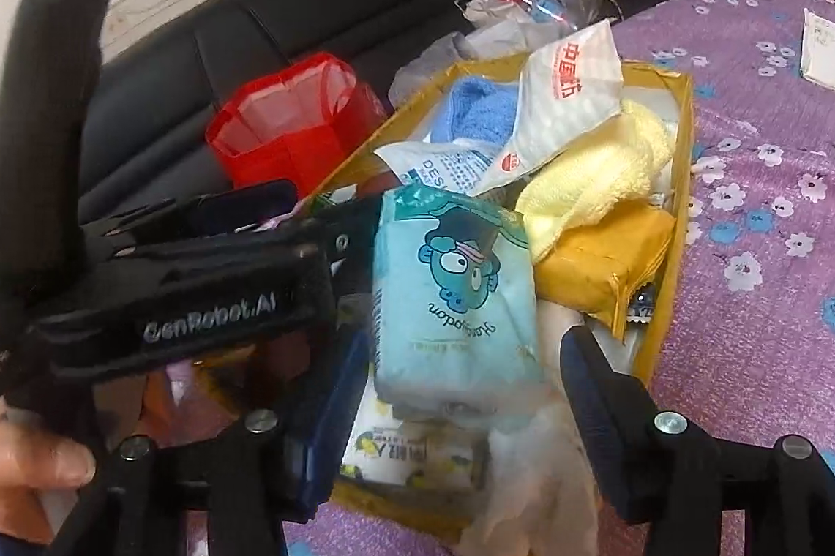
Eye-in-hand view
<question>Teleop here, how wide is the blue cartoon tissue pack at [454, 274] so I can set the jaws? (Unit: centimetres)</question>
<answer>approximately 5.0 centimetres</answer>
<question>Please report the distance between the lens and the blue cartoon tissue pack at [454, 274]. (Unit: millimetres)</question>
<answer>approximately 134 millimetres</answer>
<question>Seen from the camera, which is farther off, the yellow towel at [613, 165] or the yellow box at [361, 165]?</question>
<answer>the yellow box</answer>
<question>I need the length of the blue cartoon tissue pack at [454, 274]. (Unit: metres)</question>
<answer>approximately 0.075 metres</answer>
